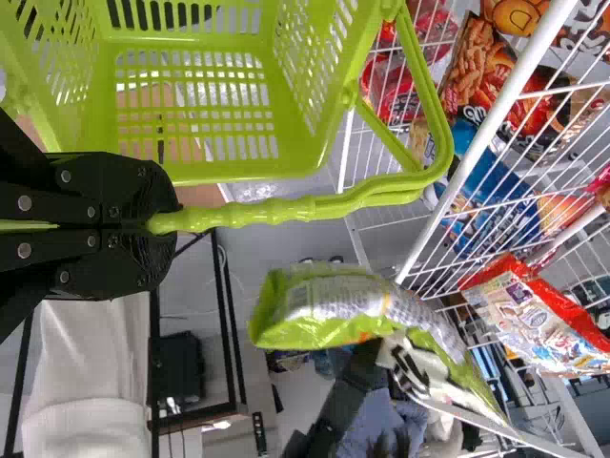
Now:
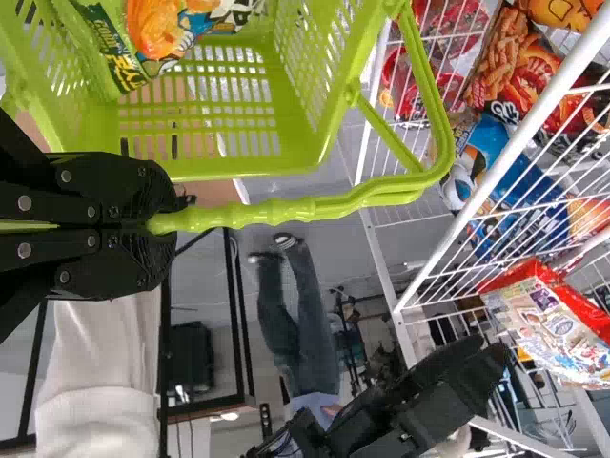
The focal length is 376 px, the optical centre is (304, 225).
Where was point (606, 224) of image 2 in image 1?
[574, 219]
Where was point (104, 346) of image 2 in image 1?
[92, 357]
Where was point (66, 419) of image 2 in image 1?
[53, 432]
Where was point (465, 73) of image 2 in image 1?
[439, 80]
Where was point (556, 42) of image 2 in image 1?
[520, 50]
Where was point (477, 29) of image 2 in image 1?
[447, 38]
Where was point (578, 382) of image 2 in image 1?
[554, 371]
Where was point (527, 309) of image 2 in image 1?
[504, 303]
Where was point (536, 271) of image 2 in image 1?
[510, 266]
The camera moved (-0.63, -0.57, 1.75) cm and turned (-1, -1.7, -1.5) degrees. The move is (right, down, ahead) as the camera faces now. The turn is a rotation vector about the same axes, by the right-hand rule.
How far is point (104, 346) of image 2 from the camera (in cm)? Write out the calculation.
In image 1: (92, 357)
Lens distortion: small
With the camera's turn undone = (92, 357) rotated by (1, 1.7, 1.5) degrees = (104, 342)
Shift in y = 342 - 346 = -4 px, too small to triangulate
Depth by eye ~ 114.5 cm
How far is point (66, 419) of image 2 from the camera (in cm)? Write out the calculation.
In image 1: (53, 432)
Lens distortion: small
With the camera's turn undone = (53, 432) rotated by (1, 1.7, 1.5) degrees = (66, 413)
Shift in y = 413 - 419 = -6 px, too small to triangulate
Depth by eye ~ 100.6 cm
